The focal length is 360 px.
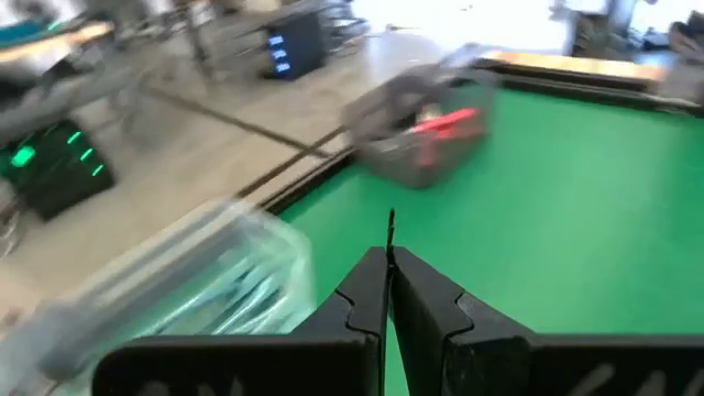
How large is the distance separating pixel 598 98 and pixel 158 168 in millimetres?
2541

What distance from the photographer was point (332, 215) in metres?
0.433

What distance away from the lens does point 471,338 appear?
0.183 ft

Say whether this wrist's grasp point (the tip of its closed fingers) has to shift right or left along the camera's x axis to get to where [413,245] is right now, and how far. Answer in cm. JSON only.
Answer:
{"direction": "right", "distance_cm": 5.0}

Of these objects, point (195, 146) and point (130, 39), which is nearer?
point (195, 146)

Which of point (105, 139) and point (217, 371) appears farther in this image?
point (105, 139)

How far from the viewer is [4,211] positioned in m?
2.242

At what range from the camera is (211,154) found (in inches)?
96.36

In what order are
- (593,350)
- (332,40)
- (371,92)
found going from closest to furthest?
(593,350)
(371,92)
(332,40)

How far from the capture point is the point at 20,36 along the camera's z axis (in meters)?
1.952

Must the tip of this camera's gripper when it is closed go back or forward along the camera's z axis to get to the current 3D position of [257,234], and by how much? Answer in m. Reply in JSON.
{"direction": "forward", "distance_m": 0.232}

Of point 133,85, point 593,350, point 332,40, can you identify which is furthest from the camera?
point 332,40

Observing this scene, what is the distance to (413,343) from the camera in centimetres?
8.1

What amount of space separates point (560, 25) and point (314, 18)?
2.152 metres

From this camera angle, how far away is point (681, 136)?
17.64 inches

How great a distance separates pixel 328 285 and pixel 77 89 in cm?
270.8

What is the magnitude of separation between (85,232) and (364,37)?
332.3 cm

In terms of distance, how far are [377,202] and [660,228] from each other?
285 mm

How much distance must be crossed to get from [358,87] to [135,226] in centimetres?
192.9

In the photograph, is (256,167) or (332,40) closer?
(256,167)

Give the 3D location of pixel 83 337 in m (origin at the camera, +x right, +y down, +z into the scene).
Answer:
(-0.246, 0.122, 0.318)

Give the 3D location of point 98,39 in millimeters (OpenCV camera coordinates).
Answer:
(-1590, -1005, 2179)

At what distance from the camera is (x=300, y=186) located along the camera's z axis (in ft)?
1.525

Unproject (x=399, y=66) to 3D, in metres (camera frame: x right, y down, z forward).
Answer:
(0.394, -1.204, 3.171)

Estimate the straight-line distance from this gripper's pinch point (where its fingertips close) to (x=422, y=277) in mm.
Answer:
27

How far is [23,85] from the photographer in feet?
7.507

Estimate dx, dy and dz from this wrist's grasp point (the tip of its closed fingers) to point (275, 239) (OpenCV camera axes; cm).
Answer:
(-7.7, 1.2, 18.9)
